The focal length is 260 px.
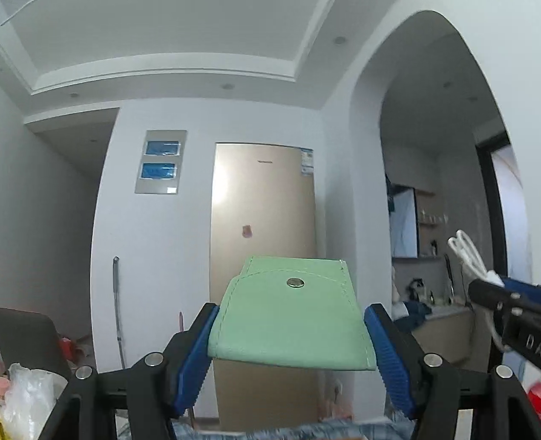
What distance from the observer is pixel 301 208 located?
1319mm

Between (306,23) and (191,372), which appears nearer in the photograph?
(191,372)

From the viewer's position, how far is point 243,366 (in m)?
1.10

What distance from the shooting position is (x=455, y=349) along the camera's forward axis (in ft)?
4.44

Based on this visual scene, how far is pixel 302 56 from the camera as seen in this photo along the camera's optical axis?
1544 mm

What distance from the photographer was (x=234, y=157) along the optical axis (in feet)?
4.32

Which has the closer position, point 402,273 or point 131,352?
point 131,352

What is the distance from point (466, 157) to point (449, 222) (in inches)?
24.71

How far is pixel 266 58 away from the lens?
174.3 cm

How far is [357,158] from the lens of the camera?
1533 millimetres

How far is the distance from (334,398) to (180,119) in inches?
91.78

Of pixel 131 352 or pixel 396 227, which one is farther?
pixel 396 227

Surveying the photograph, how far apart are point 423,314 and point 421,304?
0.08m

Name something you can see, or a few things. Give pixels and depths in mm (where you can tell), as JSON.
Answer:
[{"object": "flat green pouch", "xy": [289, 318], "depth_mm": 110}, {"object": "dark chair", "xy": [25, 339]}]

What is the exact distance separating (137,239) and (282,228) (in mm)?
1037

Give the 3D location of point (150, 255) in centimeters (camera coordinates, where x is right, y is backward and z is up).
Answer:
(-81.1, -162.3, -22.3)

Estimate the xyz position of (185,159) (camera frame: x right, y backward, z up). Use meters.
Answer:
(-0.619, -1.800, 0.440)

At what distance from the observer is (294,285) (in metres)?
0.13
